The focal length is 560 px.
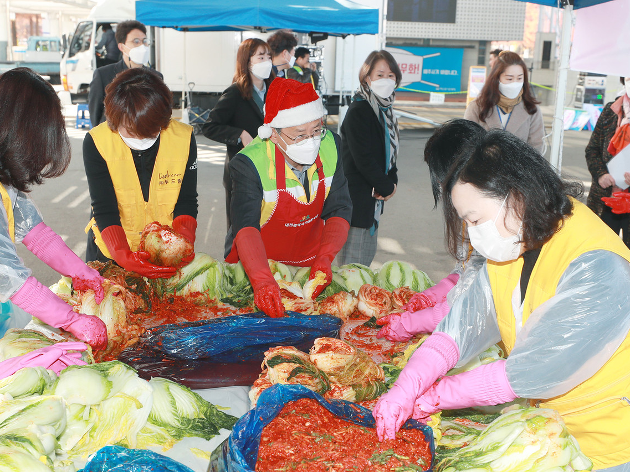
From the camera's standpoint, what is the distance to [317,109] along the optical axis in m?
2.88

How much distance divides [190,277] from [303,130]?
0.95 meters

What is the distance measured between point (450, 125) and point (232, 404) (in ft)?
4.44

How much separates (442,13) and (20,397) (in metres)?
23.4

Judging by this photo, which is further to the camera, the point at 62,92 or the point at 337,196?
the point at 62,92

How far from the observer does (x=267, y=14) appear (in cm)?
770

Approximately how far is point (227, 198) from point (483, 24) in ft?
68.9

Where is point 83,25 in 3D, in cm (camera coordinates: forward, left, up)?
(1449, 601, 546)

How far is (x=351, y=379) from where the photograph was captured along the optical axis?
206 centimetres

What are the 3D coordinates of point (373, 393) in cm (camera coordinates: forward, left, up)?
(207, -22, -59)

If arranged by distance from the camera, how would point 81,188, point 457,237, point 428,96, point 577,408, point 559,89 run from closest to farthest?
point 577,408 → point 457,237 → point 559,89 → point 81,188 → point 428,96

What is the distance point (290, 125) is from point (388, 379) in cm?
135

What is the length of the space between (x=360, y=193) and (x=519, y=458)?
2.99m

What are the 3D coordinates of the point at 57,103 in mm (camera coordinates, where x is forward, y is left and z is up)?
(2018, 931, 478)

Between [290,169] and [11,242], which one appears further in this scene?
[290,169]

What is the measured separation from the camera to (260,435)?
5.33 feet

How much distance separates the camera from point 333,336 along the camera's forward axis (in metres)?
2.52

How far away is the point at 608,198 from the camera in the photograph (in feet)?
12.9

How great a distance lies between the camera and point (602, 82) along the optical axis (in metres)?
15.6

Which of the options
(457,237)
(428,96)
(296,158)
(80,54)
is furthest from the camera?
(428,96)

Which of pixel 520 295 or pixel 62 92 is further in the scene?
pixel 62 92

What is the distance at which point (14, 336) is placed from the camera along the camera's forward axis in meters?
2.12

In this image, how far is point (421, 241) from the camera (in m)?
7.11
